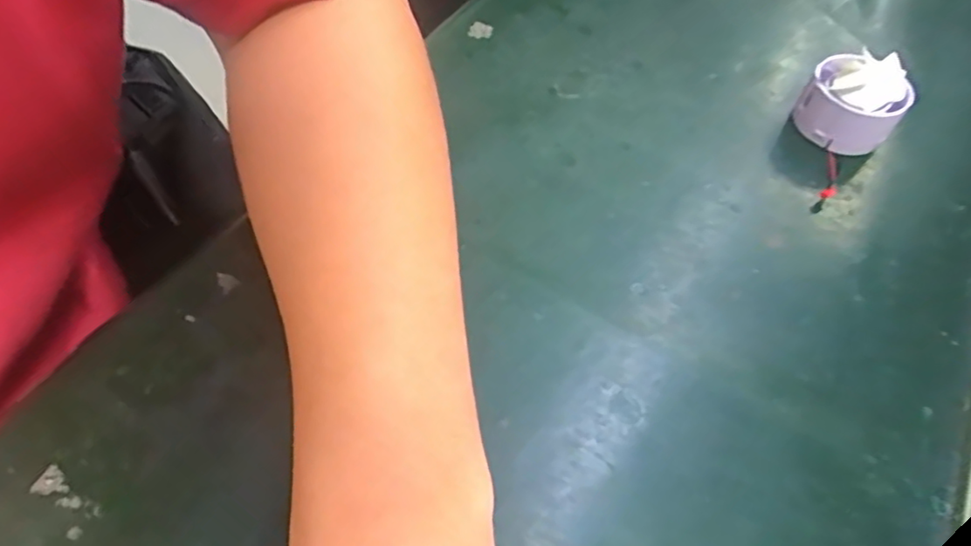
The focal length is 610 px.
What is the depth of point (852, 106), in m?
0.29
